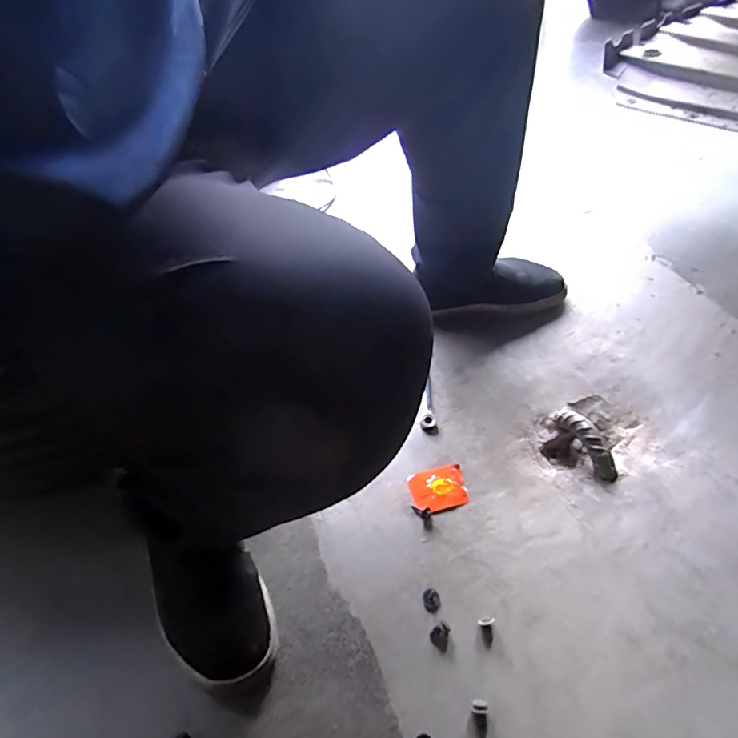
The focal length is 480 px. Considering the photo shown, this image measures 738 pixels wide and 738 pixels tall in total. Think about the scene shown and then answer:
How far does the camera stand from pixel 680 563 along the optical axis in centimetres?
55.6

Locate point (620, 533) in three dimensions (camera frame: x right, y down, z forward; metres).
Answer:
(0.307, 0.201, 0.581)

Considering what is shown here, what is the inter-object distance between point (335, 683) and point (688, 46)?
43.59 inches

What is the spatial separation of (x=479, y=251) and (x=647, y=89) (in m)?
0.410

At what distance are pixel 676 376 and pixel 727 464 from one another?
149mm

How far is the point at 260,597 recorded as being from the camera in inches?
20.29

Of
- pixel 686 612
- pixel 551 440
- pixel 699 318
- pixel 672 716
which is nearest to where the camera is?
pixel 672 716

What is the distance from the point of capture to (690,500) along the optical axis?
23.69 inches

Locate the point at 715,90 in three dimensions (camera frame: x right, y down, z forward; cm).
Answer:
(51.1, -41.1, 70.2)

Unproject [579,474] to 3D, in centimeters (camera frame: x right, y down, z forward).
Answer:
(28.5, 14.3, 64.5)

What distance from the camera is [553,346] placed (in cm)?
77.7

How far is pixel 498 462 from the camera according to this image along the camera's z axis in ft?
2.149

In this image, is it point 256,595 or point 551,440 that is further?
point 551,440

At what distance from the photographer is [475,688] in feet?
1.581

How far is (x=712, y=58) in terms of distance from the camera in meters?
0.757

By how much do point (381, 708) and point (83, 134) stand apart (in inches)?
21.02

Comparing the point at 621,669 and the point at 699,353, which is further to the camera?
the point at 699,353

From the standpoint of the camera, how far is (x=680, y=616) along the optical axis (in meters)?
0.519

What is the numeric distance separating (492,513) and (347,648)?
23.4 cm

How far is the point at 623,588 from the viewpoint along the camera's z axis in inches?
21.28

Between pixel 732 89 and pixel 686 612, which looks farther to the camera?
pixel 732 89

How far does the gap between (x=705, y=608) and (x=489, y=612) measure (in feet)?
0.775

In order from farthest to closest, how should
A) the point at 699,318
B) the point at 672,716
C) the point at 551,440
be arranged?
1. the point at 699,318
2. the point at 551,440
3. the point at 672,716
